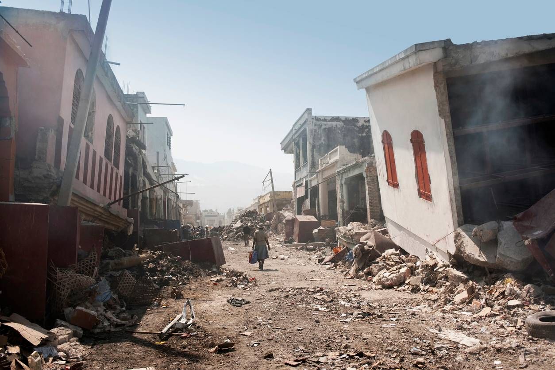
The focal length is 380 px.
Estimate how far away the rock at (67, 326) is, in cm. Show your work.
Endpoints: (54, 322), (83, 334)
Physical size ≈ 38.9 cm
Size in pixels = √((83 - 54)² + (334 - 322)²) = 31 px
Distance = focal length · physical size / size in pixels = 380 · 38.9 / 31 = 476.8 cm
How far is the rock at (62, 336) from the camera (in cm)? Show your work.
Endpoints: (50, 331), (72, 331)
Physical size ≈ 26.7 cm
Size in pixels = 72 - 50 = 22 px
Distance = focal length · physical size / size in pixels = 380 · 26.7 / 22 = 461.2 cm
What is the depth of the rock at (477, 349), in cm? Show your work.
Endpoints: (467, 352), (486, 345)
Physical size ≈ 21.6 cm
Size in pixels = √((486 - 467)² + (352 - 345)²) = 20 px
Distance = focal length · physical size / size in pixels = 380 · 21.6 / 20 = 410.4 cm
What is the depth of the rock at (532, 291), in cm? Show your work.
Endpoints: (522, 290), (543, 292)
Physical size ≈ 29.4 cm
Size in pixels = √((543 - 522)² + (292 - 290)²) = 21 px
Distance = focal length · physical size / size in pixels = 380 · 29.4 / 21 = 532.0 cm
